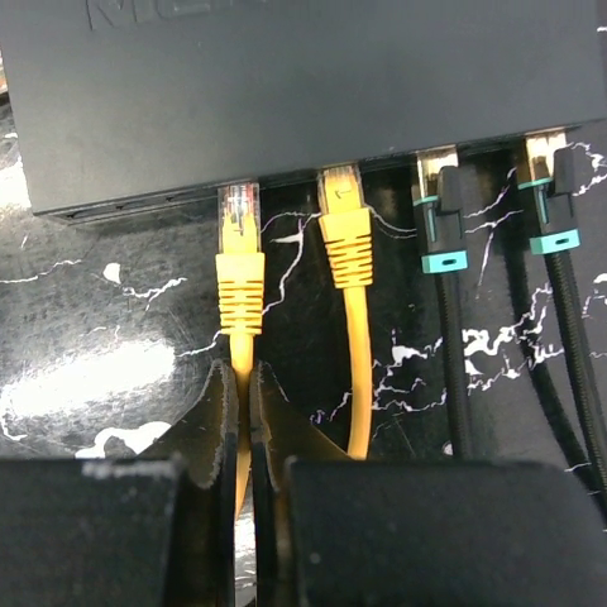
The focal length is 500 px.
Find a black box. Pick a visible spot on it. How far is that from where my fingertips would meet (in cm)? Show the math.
Where the fingertips would meet: at (244, 373), depth ≈ 14.9 cm
Black box: at (151, 101), depth ≈ 13.0 cm
Ahead = object depth - fingertip depth = 13.0 - 14.9 = -1.9 cm
Right of the fingertips ≈ -2.4 cm
Down from the fingertips ≈ -7.4 cm
Distance = √(ahead² + right² + down²) = √((-1.9)² + (-2.4)² + (-7.4)²) = 8.0 cm
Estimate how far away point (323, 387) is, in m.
0.163
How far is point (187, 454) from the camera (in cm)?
8.1
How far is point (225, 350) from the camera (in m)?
0.161
